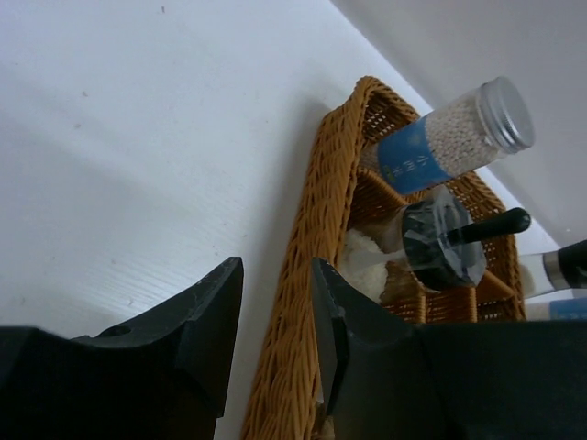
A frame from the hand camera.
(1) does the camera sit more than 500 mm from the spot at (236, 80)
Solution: No
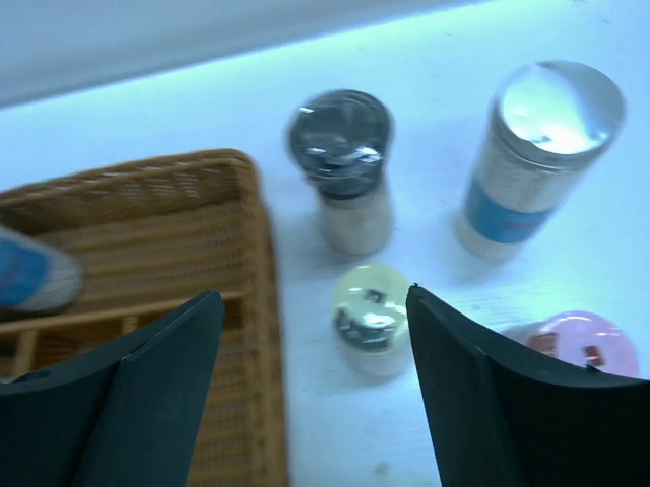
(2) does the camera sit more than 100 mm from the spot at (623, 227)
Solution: Yes
